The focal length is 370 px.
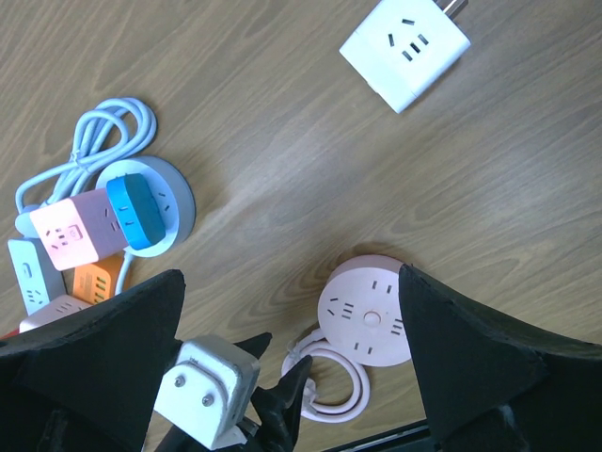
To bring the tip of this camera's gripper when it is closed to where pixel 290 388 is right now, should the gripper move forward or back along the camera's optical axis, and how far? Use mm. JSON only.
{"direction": "forward", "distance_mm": 139}

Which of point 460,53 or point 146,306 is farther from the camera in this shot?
point 460,53

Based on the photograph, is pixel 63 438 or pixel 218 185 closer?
pixel 63 438

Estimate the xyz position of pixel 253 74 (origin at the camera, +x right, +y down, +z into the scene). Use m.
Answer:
(-0.043, -0.134, 0.324)

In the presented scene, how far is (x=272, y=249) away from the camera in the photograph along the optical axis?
14.55 inches

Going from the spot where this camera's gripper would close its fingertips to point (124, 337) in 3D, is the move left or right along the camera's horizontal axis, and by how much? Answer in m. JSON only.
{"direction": "left", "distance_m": 0.043}

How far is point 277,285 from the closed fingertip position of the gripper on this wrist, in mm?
236

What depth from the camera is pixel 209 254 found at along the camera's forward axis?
393 mm

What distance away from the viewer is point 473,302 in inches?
4.06

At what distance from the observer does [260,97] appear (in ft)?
1.076

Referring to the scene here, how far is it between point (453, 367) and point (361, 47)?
0.210 m

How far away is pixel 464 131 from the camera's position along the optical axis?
11.43 inches

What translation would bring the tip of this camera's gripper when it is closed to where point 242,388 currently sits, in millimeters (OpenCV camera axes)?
(-27, 67, 50)

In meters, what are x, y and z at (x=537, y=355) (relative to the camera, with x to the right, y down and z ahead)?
(0.040, 0.022, 0.063)

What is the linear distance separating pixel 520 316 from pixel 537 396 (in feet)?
0.995

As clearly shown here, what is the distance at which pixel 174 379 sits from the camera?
0.646 feet

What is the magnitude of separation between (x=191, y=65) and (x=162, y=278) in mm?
270

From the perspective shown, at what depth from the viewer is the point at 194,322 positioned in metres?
0.427

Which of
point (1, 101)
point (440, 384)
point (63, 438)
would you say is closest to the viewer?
point (63, 438)

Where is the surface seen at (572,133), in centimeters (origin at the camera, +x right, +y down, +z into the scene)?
(19.9, -7.0, 27.1)

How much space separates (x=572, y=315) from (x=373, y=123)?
23.1 centimetres

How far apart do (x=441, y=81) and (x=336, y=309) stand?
0.682 ft

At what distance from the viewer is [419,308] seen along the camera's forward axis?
0.402ft

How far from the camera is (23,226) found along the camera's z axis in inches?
16.01

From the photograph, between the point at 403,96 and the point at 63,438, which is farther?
the point at 403,96

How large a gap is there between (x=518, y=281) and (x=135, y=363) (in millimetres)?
309

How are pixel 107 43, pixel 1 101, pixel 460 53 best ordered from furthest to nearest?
pixel 1 101, pixel 107 43, pixel 460 53
